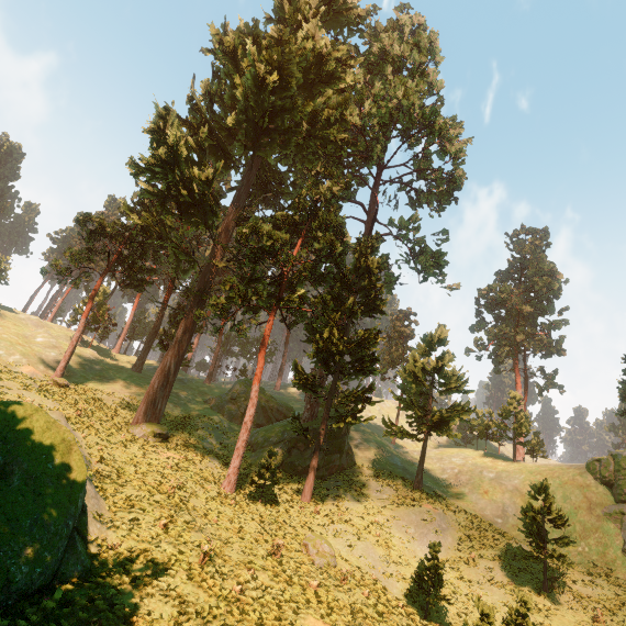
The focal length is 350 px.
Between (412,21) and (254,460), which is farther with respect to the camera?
(412,21)

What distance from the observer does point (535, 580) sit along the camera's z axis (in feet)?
70.7

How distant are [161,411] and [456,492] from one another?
30779mm

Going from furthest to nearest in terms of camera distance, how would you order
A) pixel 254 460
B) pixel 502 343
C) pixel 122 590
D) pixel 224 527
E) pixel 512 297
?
pixel 512 297, pixel 502 343, pixel 254 460, pixel 224 527, pixel 122 590

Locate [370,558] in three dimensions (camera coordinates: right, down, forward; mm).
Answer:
(3529, 14995, 20996)

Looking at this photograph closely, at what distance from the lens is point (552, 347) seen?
2129 inches

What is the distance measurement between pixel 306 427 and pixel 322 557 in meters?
12.6

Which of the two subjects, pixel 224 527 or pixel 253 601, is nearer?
pixel 253 601

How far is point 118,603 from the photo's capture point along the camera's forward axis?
10.8 meters

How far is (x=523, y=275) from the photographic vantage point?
63.5 m

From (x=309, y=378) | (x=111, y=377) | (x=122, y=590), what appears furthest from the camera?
(x=111, y=377)

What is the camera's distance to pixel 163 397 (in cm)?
2870

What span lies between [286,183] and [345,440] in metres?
30.5

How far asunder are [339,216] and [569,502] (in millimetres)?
33956

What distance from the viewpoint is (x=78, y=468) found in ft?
40.5

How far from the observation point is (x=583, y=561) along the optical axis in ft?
89.2

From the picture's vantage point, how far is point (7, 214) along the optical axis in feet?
244

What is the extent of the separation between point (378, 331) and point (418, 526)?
15.2 m

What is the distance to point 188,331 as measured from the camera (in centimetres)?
3071

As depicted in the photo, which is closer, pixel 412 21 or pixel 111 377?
pixel 111 377

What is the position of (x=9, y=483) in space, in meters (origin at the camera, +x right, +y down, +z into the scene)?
(-9.15, 5.16, 10.61)

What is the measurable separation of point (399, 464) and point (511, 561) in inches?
667

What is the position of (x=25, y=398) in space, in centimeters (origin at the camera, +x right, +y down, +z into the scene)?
(-1615, 482, 1993)
